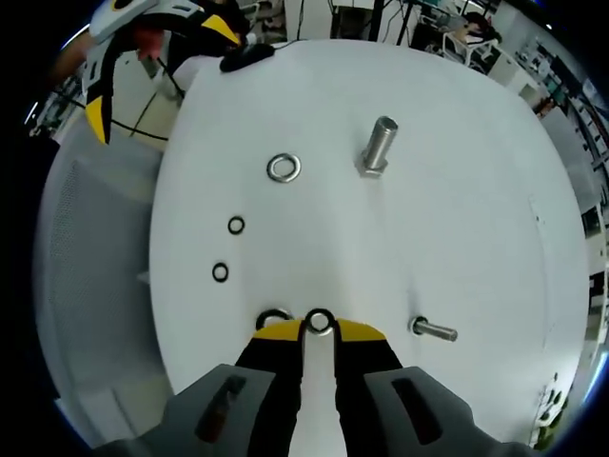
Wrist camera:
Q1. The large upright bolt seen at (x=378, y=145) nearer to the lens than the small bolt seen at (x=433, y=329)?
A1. no

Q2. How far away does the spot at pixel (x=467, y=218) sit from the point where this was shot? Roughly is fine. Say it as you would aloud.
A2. seven inches

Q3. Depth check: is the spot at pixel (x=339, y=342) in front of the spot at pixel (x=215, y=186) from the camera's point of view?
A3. yes

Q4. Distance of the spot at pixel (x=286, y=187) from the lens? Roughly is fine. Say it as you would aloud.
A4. eight inches

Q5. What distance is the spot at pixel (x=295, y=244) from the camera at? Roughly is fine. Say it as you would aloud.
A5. seven inches

